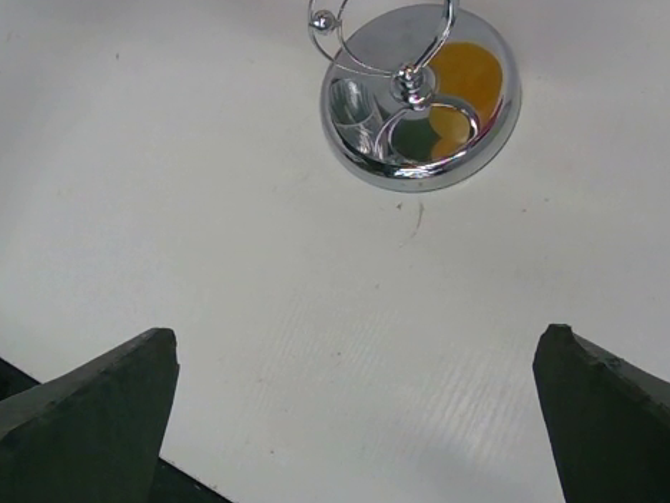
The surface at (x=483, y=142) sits 0.423 m from the camera.
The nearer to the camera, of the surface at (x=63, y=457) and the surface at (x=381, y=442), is the surface at (x=63, y=457).
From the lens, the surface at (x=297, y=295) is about 0.445 m away.
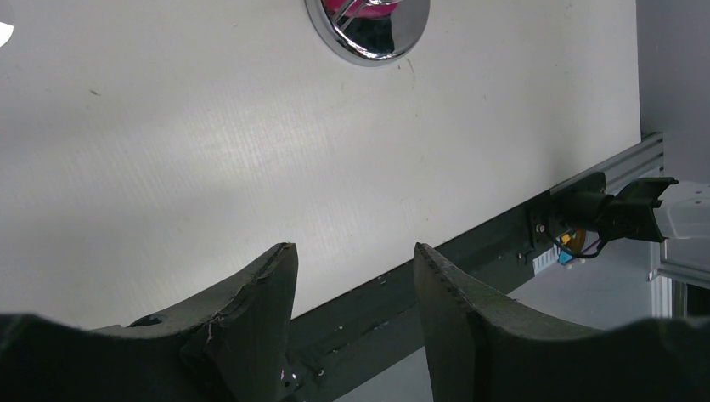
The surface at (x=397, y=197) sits 0.457 m from the camera.
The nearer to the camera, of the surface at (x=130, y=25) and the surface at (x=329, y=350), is the surface at (x=130, y=25).
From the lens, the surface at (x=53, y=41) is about 0.292 m away.
